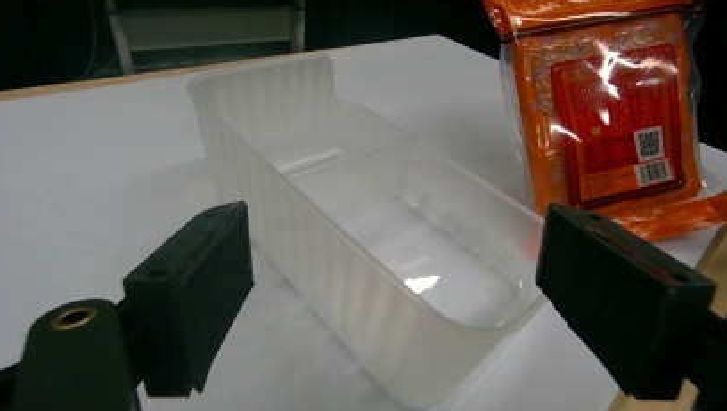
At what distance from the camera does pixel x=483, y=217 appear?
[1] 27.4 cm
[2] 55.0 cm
1
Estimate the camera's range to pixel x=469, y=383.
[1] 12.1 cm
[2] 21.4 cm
2
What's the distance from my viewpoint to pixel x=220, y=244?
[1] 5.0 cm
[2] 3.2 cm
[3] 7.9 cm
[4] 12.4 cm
3
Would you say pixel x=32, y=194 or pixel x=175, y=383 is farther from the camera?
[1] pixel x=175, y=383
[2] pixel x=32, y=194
2
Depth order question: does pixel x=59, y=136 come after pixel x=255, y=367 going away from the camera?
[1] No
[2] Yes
2
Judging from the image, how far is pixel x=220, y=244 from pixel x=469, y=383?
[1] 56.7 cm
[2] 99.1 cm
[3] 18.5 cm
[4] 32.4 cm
3
